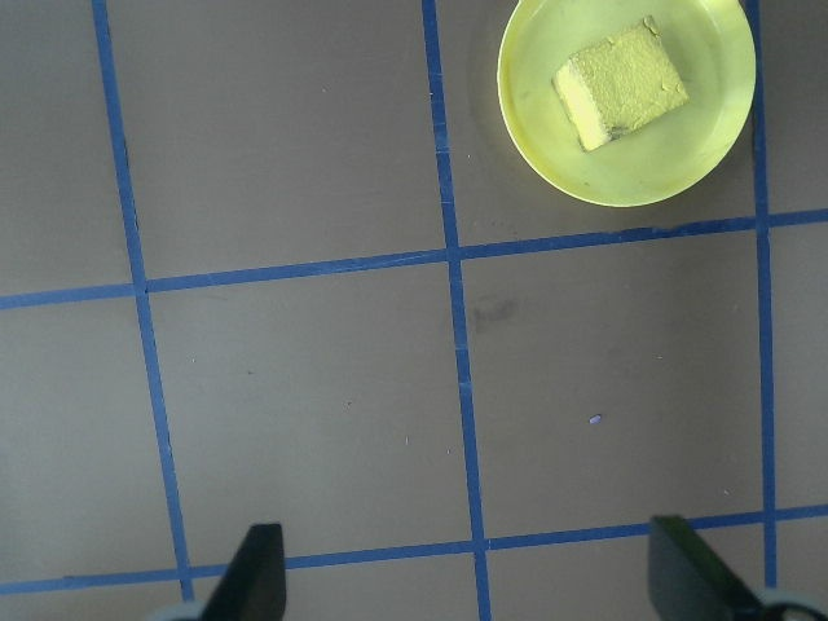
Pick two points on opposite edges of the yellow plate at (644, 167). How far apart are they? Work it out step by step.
True size ≈ 17.9 cm
Edge pixels: (501, 103), (749, 103)
Size in pixels = 749 − 501 = 248 px
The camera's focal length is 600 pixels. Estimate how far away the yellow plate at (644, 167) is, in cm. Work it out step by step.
Distance from the camera = focal length × true size ÷ size in pixels = 600 × 17.9 ÷ 248 = 43.3 cm
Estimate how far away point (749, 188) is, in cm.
45.4
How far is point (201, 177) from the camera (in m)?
0.453
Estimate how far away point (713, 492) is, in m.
0.487
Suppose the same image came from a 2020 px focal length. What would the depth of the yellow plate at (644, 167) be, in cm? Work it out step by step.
Distance from the camera = focal length × true size ÷ size in pixels = 2020 × 17.9 ÷ 248 = 145.8 cm
